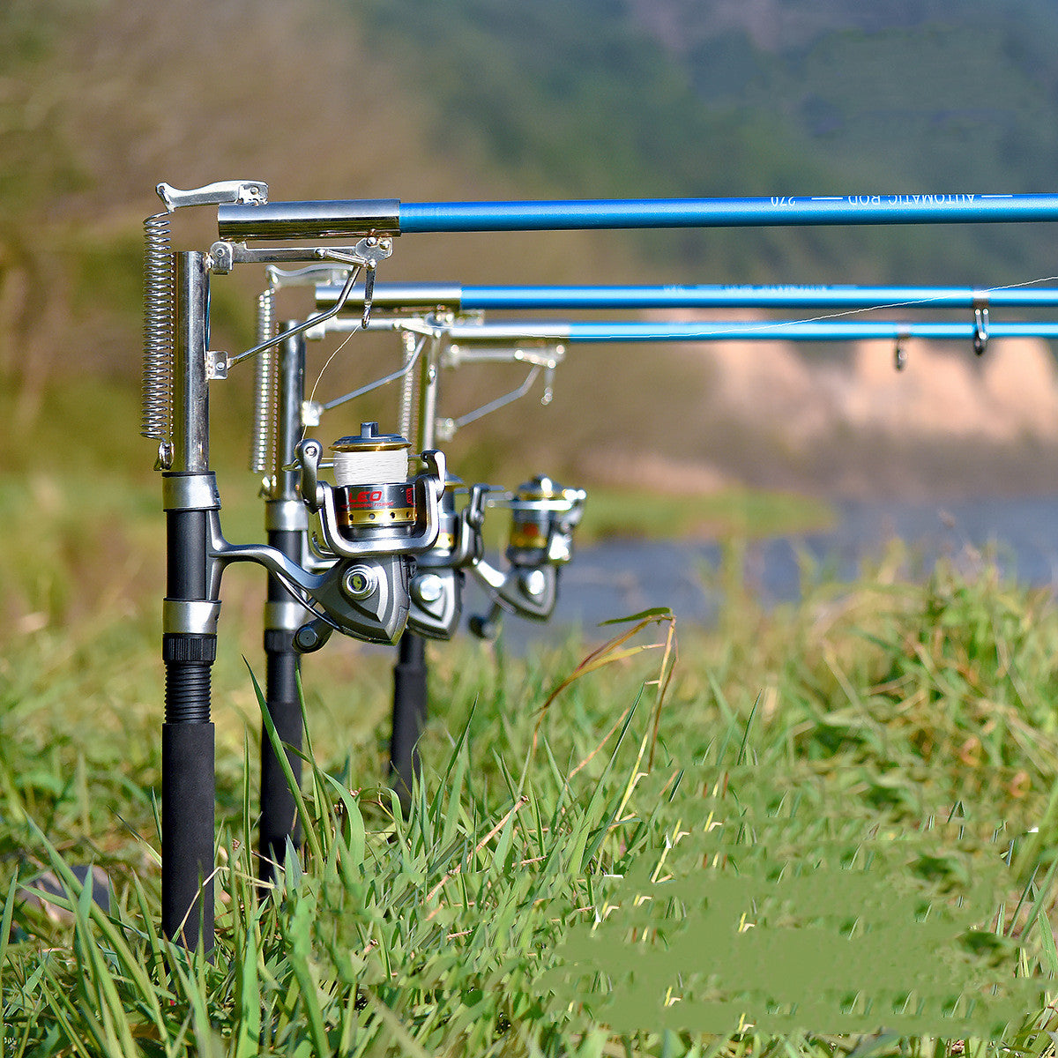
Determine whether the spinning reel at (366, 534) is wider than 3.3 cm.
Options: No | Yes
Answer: Yes
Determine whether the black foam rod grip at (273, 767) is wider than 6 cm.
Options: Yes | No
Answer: No
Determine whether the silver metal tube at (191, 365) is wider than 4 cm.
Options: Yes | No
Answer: No
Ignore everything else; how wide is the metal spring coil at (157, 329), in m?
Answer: 0.016 m.
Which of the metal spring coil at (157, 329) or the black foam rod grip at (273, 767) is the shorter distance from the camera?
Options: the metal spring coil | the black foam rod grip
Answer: the metal spring coil
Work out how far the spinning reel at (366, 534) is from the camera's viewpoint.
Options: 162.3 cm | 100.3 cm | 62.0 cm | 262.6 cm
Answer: 100.3 cm
